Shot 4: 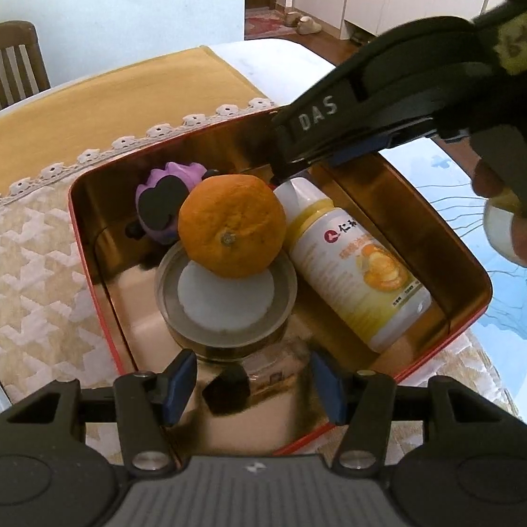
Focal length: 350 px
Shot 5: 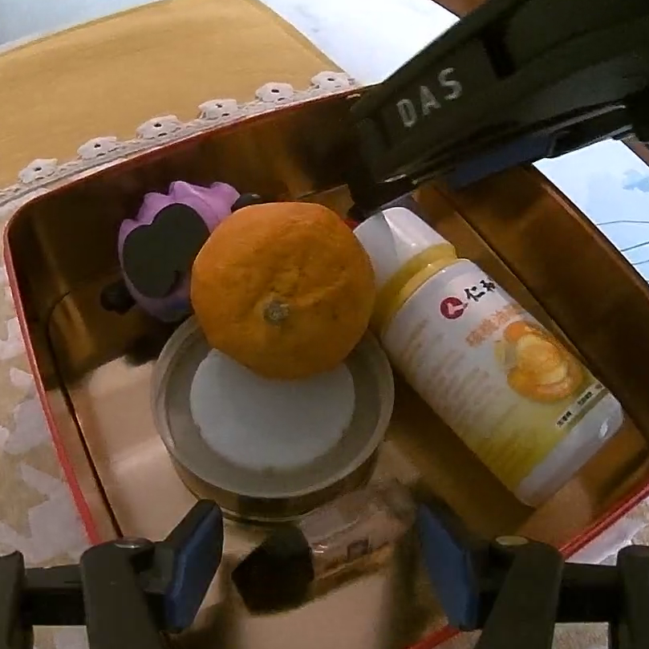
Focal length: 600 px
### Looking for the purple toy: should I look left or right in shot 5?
left

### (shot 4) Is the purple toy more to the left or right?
left

